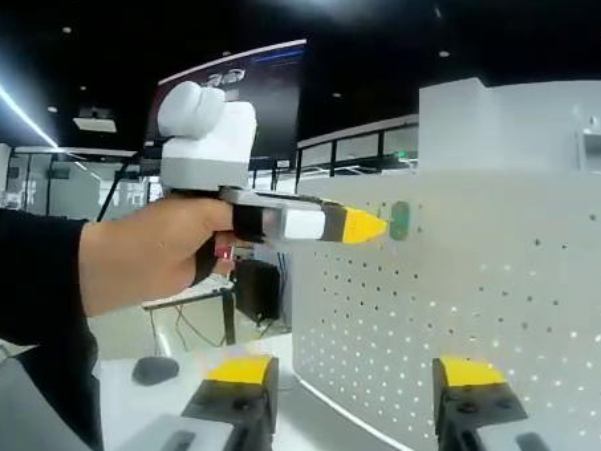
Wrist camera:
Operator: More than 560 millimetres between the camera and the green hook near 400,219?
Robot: no
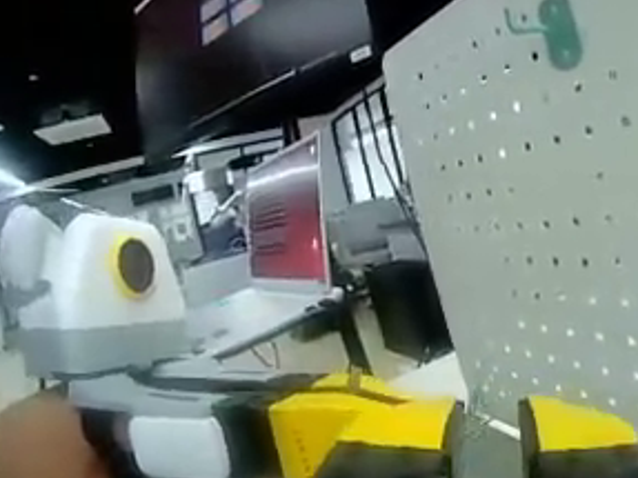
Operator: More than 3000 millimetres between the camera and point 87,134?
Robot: yes
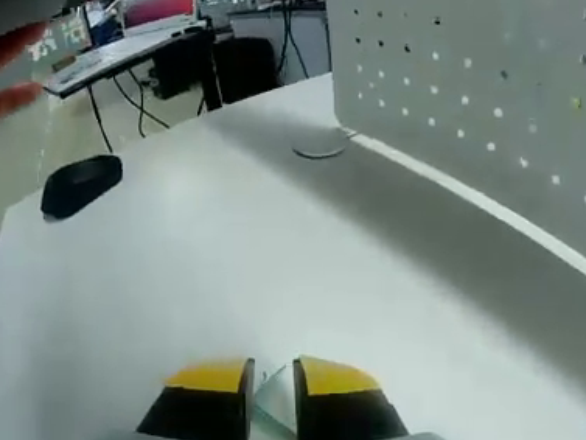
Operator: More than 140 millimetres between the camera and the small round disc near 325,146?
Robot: yes
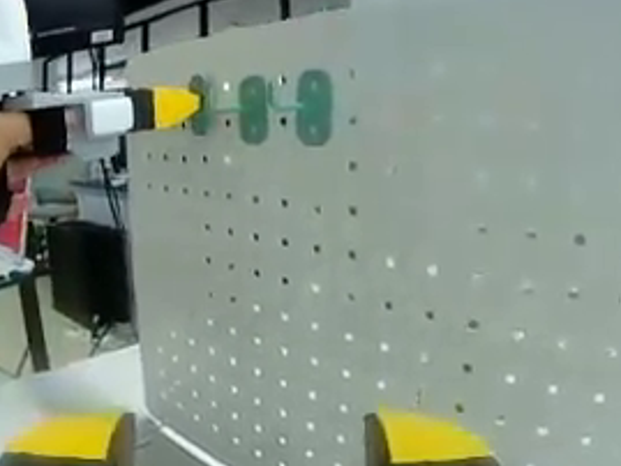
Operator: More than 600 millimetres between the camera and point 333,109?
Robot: no
